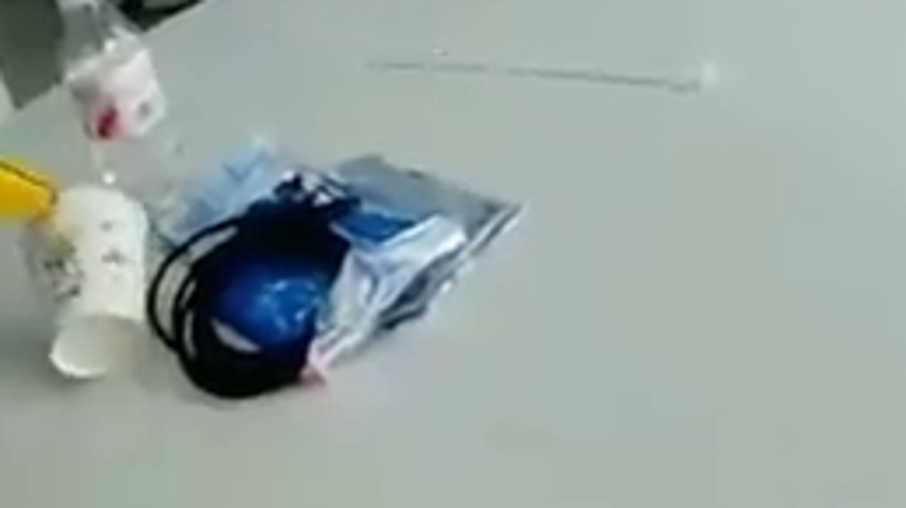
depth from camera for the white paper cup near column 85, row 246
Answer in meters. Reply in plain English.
Roughly 0.362 metres.
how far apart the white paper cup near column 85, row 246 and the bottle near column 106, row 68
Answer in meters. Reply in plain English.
~0.148 metres
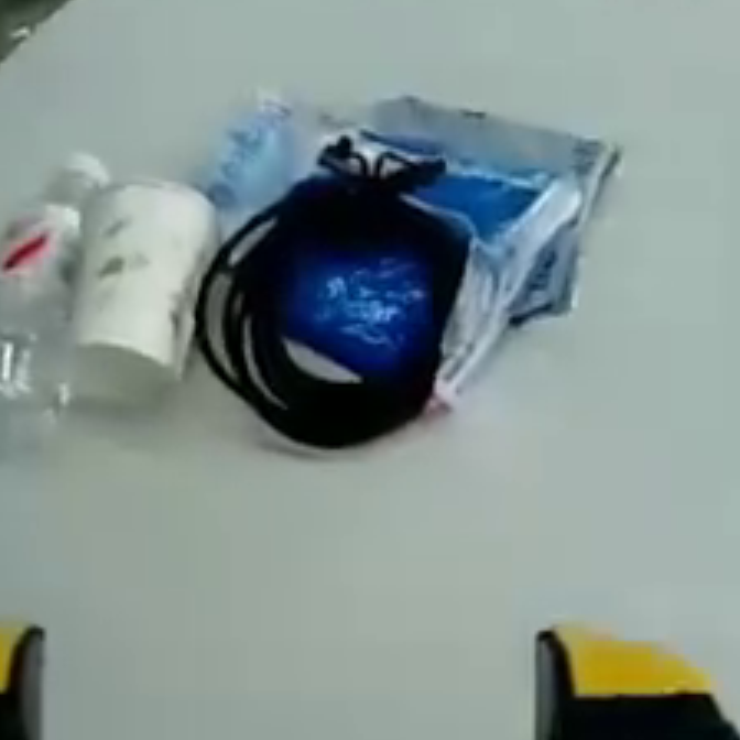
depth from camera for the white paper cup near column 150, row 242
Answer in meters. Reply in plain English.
Roughly 0.285 metres.
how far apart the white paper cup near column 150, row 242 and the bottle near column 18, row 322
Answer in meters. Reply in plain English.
~0.075 metres
